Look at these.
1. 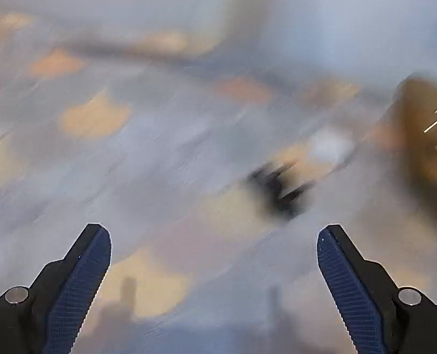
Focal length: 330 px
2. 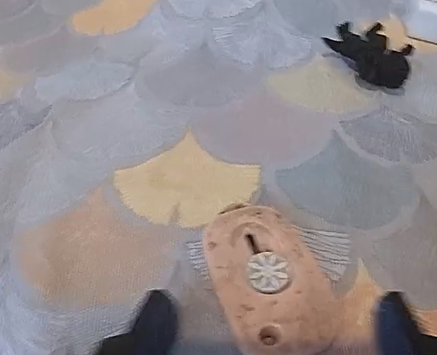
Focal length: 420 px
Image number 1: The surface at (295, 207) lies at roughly 9.9 inches from the camera.
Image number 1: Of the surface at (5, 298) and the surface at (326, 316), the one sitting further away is the surface at (326, 316).
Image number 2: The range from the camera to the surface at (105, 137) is 6.9 inches.
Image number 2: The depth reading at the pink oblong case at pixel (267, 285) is 4.9 inches.
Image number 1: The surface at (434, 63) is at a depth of 15.9 inches.
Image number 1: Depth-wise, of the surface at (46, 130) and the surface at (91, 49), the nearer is the surface at (46, 130).
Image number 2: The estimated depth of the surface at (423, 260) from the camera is 5.4 inches.
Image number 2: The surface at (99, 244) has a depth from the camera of 5.5 inches.
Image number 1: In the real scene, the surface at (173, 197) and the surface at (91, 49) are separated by 6.9 inches, point to point.
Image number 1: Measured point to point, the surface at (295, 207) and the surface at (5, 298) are 8.5 inches apart.
